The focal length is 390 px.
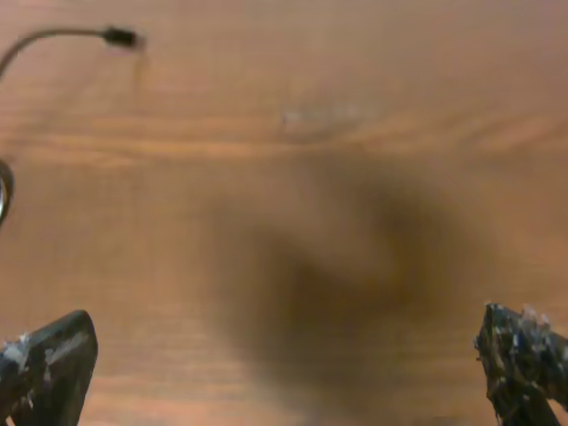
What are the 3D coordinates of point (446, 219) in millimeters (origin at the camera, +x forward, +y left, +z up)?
(271, -115, -5)

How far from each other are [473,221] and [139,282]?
9.13 inches

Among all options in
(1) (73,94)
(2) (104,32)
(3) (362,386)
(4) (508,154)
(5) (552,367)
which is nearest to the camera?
(5) (552,367)

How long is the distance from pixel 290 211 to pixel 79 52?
0.260 m

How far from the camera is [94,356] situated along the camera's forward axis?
0.094m

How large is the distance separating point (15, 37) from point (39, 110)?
0.364 feet

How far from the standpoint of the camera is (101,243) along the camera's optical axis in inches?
10.29

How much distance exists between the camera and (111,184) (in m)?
0.285

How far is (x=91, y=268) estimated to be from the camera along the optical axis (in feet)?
0.829

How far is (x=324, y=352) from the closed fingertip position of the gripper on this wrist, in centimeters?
14.3

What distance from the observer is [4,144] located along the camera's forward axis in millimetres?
302

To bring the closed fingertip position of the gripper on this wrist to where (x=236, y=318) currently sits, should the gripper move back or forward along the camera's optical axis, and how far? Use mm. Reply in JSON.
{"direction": "forward", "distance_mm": 142}

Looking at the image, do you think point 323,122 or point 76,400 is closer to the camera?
point 76,400

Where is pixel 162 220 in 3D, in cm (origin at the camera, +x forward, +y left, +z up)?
(27.0, 8.6, -0.5)

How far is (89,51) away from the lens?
1.171 feet

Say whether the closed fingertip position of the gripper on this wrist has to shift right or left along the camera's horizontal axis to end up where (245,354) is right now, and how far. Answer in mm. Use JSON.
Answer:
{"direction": "left", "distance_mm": 21}

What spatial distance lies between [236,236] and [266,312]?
0.189 ft

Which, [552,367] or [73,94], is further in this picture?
[73,94]

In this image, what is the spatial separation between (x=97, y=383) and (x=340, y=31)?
1.158 feet

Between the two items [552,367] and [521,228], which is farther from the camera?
[521,228]

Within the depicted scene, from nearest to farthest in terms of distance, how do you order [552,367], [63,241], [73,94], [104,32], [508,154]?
[552,367]
[63,241]
[508,154]
[73,94]
[104,32]

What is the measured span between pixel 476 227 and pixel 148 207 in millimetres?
232

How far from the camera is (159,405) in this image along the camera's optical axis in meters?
0.213

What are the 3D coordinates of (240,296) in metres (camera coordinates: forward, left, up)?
(0.244, 0.027, -0.053)

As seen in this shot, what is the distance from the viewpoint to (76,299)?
0.795 feet

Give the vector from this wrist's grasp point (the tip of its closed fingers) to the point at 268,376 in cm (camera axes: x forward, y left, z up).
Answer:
(12.6, 0.8, -6.0)

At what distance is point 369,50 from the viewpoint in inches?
14.06
